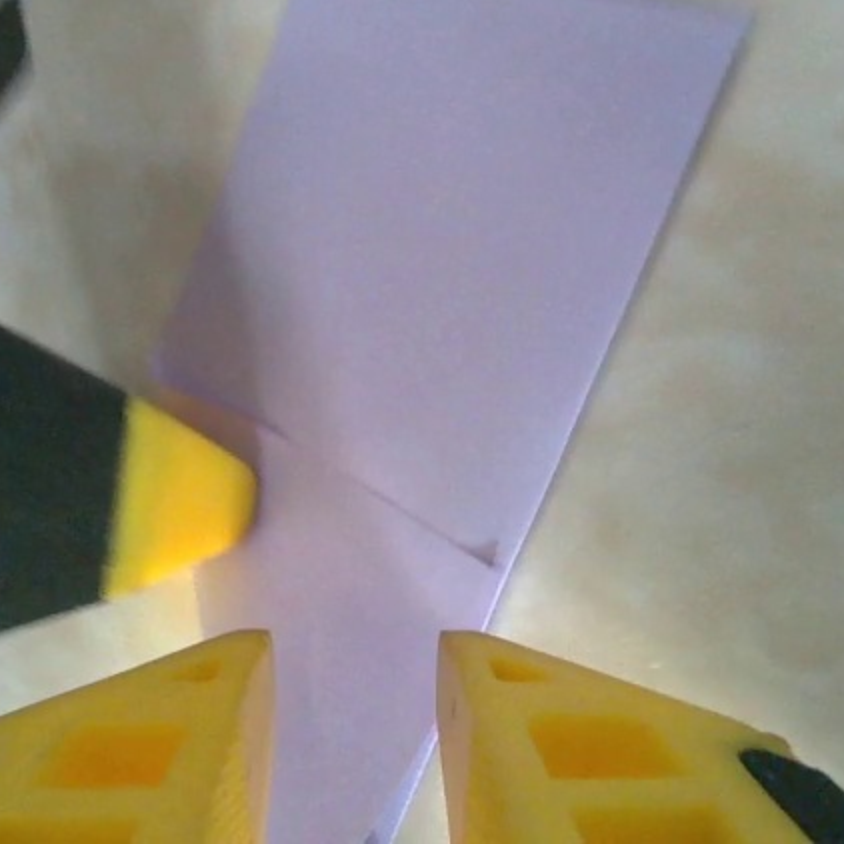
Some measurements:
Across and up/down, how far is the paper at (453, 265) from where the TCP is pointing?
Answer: 1.9 cm right, 2.6 cm up.
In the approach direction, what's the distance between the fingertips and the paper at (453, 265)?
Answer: Approximately 7.3 cm.
